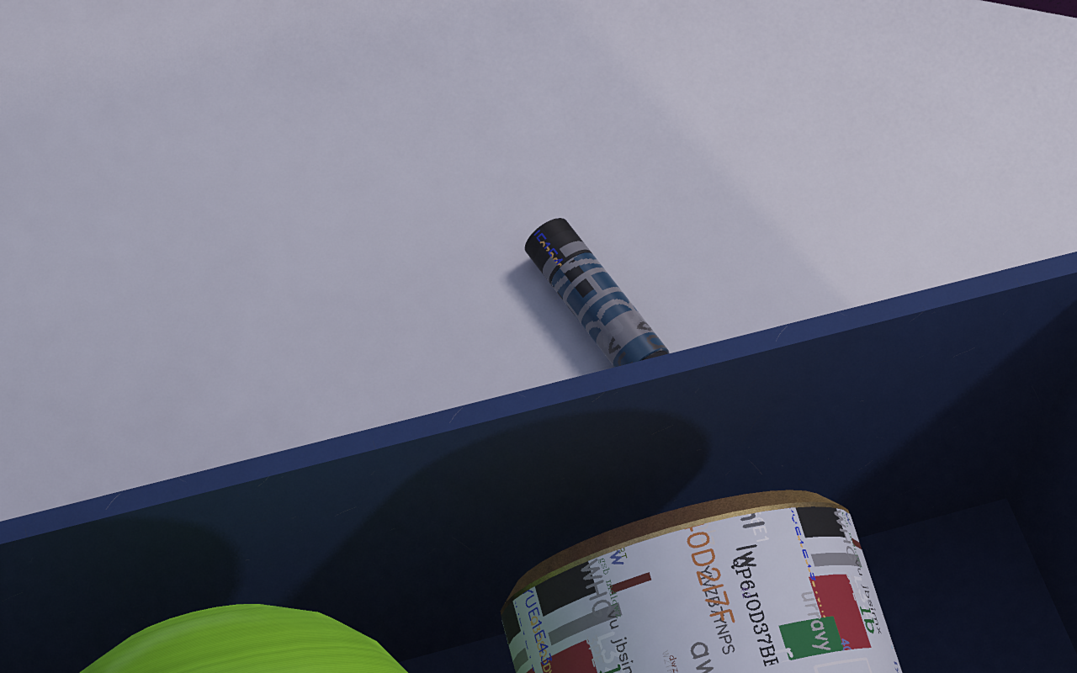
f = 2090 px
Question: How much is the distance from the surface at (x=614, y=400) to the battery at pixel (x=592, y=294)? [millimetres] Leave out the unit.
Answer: 133

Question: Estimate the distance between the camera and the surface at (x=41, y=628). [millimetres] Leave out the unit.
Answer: 445

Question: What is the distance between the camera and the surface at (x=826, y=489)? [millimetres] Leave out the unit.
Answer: 506

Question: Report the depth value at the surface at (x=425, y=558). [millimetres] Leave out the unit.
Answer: 472

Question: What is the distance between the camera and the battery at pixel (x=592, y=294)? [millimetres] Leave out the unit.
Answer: 563

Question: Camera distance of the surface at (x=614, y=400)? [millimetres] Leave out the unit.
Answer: 432

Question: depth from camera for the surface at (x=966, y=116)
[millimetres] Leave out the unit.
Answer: 612

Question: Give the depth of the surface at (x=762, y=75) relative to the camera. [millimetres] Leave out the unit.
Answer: 618

